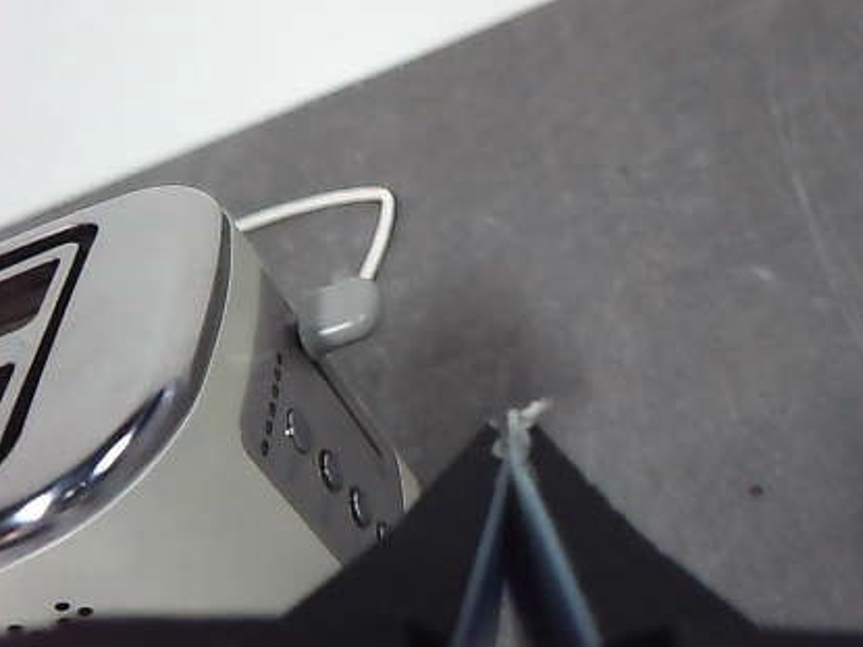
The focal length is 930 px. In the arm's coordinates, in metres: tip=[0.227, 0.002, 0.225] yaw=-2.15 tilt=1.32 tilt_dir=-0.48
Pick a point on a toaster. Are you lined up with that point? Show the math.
Toaster: at (75, 392)
Going straight down, the gripper lands: below the image
Error right in the image ≈ -0.135 m
Error up in the image ≈ 0.085 m
Image right, in the arm's axes = (cos(yaw), sin(yaw)) = (cos(-2.15), sin(-2.15)) = (-0.547, -0.837)
Image up, in the arm's axes = (-sin(yaw), cos(yaw)) = (0.837, -0.547)
Move = error right × image right + error up × image up = -0.135 × (-0.547, -0.837) + 0.085 × (0.837, -0.547) = (0.145, 0.066) m
Target = tip + move = (0.227, 0.002) + (0.145, 0.066) = (0.372, 0.068) m
Length of the move = √(0.145² + 0.066²) = 0.159 m
Lined up (within 0.02 m)? 0.159 ≥ 0.02, so no
